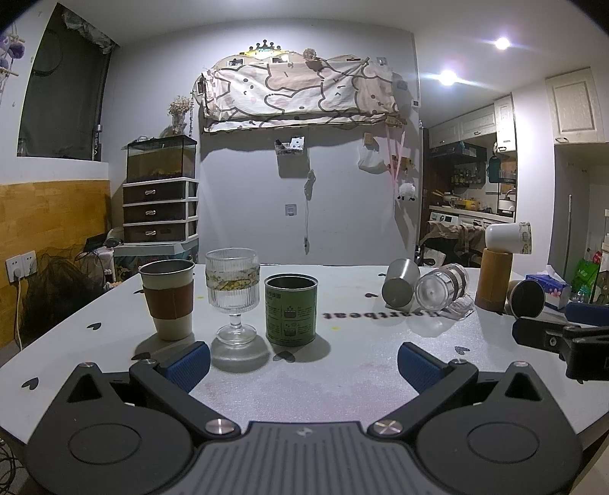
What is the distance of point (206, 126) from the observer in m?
1.13

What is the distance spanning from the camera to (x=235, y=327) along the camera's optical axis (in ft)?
1.26

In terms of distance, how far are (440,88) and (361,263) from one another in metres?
1.78

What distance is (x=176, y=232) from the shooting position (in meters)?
1.09

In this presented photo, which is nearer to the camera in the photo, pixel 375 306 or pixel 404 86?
pixel 375 306

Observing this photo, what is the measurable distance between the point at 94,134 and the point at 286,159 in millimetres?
1078

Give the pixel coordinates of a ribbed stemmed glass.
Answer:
(233, 297)

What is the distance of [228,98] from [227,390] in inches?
50.81

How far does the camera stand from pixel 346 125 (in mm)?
1171

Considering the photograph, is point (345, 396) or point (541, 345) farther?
point (541, 345)

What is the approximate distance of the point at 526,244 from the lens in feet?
1.33

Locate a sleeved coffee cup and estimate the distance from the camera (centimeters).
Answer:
[168, 299], 33.6 centimeters

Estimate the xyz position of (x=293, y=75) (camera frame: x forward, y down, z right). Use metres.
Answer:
(1.089, -0.955, -0.047)

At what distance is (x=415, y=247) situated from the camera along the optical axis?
1.36 metres

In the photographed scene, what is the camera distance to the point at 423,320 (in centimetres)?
44.2

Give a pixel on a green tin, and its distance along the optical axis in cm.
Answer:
[291, 310], 35.4 cm

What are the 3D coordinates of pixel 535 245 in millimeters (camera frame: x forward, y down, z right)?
(1461, -229, 1595)

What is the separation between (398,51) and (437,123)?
200.2 cm

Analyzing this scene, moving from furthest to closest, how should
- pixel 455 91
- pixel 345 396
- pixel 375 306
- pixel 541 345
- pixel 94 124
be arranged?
pixel 455 91 > pixel 94 124 > pixel 375 306 > pixel 541 345 > pixel 345 396

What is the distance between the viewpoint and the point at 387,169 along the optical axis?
1247 mm
